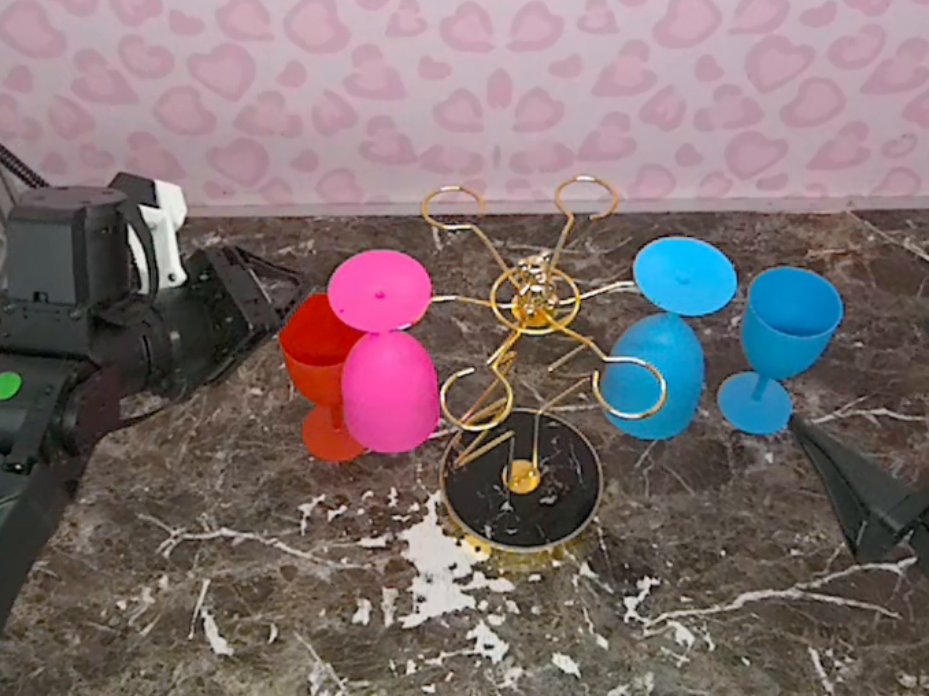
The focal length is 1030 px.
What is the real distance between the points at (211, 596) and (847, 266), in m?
0.779
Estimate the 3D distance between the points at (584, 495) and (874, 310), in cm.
41.6
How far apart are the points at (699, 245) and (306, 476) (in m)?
0.453
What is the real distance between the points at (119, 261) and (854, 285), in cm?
87.0
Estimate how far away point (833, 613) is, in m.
0.913
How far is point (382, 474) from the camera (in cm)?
100.5
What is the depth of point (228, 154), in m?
1.201
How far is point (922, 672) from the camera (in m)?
0.878
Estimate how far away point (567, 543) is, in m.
0.949
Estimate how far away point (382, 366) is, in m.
0.807
